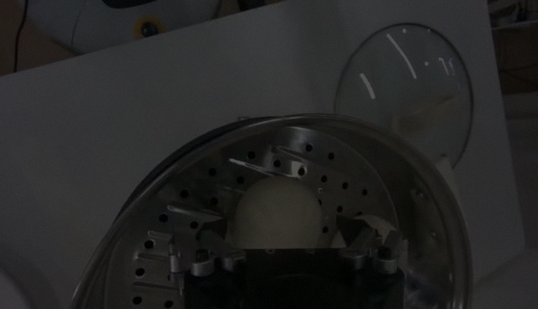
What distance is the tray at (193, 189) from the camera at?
around 22.5 centimetres
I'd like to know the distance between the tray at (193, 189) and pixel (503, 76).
around 143.2 centimetres
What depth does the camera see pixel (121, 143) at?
around 34.0 centimetres
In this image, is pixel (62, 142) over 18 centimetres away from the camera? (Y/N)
Y
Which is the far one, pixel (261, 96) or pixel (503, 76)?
pixel (503, 76)
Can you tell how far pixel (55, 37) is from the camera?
around 73.4 centimetres
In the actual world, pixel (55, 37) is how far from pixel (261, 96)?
around 70.3 centimetres
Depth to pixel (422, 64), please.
around 47.5 centimetres
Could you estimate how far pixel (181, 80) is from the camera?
around 35.7 centimetres
